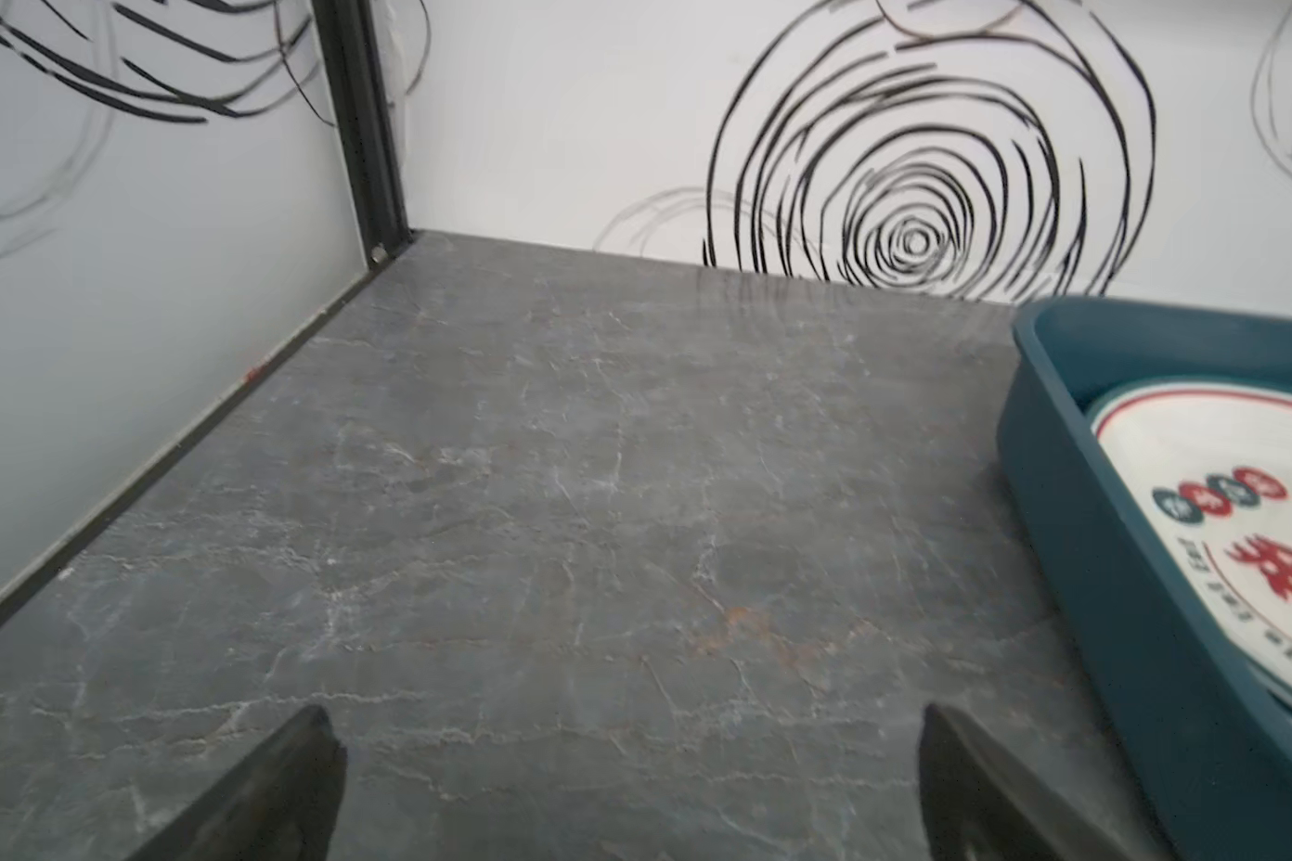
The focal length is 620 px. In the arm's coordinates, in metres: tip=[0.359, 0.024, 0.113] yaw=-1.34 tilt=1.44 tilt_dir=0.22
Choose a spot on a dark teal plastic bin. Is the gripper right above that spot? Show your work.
Dark teal plastic bin: pixel (1289, 846)
Where the gripper would land: below the image
Offset right in the image ≈ 0.153 m
Offset up in the image ≈ 0.009 m
Image right, in the arm's axes = (cos(yaw), sin(yaw)) = (cos(-1.34), sin(-1.34)) = (0.229, -0.973)
Image up, in the arm's axes = (-sin(yaw), cos(yaw)) = (0.973, 0.229)
Move = offset right × image right + offset up × image up = 0.153 × (0.229, -0.973) + 0.009 × (0.973, 0.229) = (0.044, -0.147) m
Goal = tip + move = (0.359, 0.024) + (0.044, -0.147) = (0.403, -0.123) m
Distance to move = √(0.044² + (-0.147)²) = 0.153 m
Lined up (within 0.02 m)? 0.153 ≥ 0.02, so no
